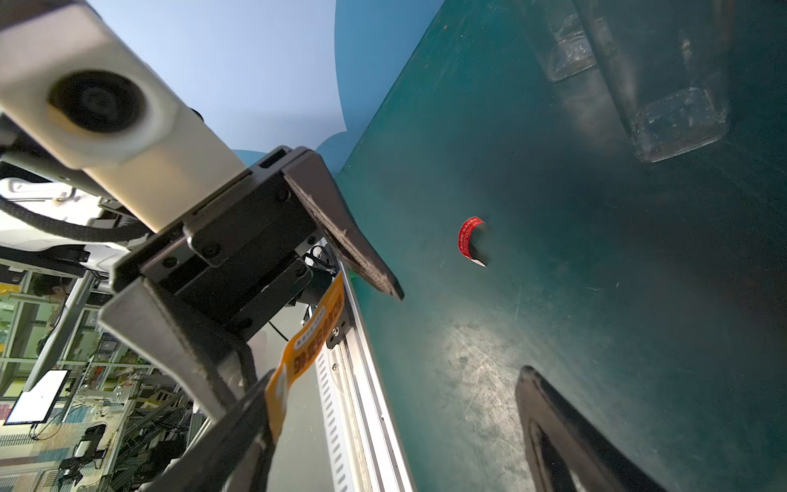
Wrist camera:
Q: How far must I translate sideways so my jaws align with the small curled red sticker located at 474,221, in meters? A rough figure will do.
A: Right by 0.09 m.
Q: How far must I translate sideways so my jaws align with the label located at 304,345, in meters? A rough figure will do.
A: Left by 0.04 m.
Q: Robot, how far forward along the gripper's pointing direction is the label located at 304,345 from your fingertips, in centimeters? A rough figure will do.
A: 2 cm.
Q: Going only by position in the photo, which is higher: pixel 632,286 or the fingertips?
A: Pixel 632,286.
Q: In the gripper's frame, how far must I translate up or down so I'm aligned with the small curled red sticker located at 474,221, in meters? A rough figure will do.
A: Down by 0.05 m.
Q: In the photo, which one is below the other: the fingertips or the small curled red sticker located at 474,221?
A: The fingertips.
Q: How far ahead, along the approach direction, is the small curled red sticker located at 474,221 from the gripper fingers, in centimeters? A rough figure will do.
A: 24 cm.
